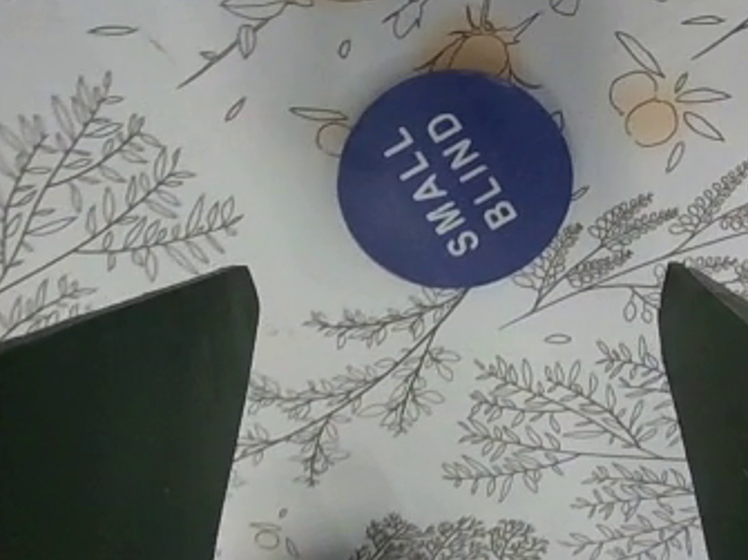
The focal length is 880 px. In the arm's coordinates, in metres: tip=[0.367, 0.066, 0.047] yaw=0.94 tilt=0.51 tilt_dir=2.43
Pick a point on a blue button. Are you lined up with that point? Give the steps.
Blue button: at (454, 179)
Where the gripper would land: (447, 213)
Offset right in the image ≈ 0.001 m
Offset up in the image ≈ 0.007 m
Image right, in the arm's axes = (cos(yaw), sin(yaw)) = (cos(0.94), sin(0.94)) = (0.590, 0.808)
Image up, in the arm's axes = (-sin(yaw), cos(yaw)) = (-0.808, 0.590)
Move = offset right * image right + offset up * image up = 0.001 * (0.590, 0.808) + 0.007 * (-0.808, 0.590) = (-0.005, 0.005) m
New position = tip + move = (0.367, 0.066) + (-0.005, 0.005) = (0.362, 0.071) m
Distance to move = sqrt((-0.005)^2 + 0.005^2) = 0.007 m
Lined up (within 0.02 m)? 0.007 < 0.02, so yes
